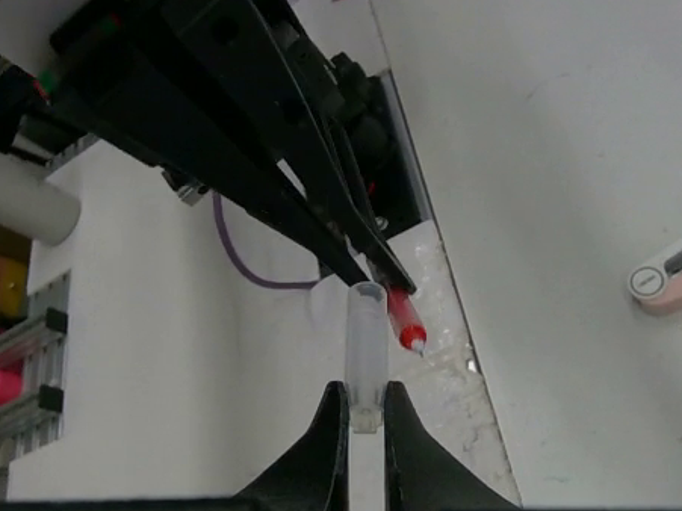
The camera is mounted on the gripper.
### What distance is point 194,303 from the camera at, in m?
Approximately 0.662 metres.

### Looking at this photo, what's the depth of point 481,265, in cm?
Close to 49.1 centimetres.

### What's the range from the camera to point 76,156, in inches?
Approximately 37.4 inches.

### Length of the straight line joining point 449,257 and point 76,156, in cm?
The distance is about 68.1 centimetres.

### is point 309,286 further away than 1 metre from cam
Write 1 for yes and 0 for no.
0

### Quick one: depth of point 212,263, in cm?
That's 67.2 centimetres.

